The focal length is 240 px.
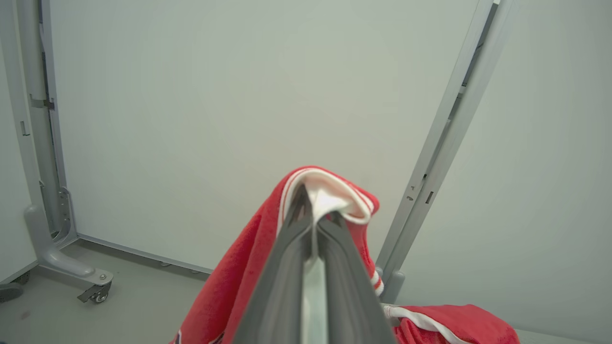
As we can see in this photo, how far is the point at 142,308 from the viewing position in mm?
643

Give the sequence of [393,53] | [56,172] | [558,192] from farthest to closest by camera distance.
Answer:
[56,172], [558,192], [393,53]

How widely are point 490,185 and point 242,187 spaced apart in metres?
0.639

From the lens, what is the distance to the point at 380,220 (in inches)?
24.84

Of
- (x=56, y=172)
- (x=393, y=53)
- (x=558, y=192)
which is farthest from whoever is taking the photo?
(x=56, y=172)

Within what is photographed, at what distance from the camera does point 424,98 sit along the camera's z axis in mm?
528

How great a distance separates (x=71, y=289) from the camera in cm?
63.7

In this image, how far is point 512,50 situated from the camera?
1.561ft

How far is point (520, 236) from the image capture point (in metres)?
0.610

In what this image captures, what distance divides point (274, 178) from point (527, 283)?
0.792 meters

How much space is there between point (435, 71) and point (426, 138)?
15.0 centimetres

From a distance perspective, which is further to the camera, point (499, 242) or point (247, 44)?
point (499, 242)

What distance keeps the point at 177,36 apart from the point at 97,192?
51.8cm

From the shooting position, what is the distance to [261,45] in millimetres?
510

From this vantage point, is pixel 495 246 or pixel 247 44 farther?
pixel 495 246

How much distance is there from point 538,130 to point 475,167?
15.8 cm

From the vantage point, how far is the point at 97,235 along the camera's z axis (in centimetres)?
72.6

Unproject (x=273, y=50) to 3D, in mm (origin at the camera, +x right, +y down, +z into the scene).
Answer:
(-69, -267, 512)

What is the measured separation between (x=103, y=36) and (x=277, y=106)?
17.33 inches

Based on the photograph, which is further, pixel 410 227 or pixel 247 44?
pixel 410 227

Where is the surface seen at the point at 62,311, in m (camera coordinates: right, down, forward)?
(-0.641, 0.370, 0.578)

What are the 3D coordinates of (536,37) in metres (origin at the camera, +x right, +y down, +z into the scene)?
(0.487, -0.282, 0.462)

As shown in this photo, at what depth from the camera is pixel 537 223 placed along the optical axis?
0.595m
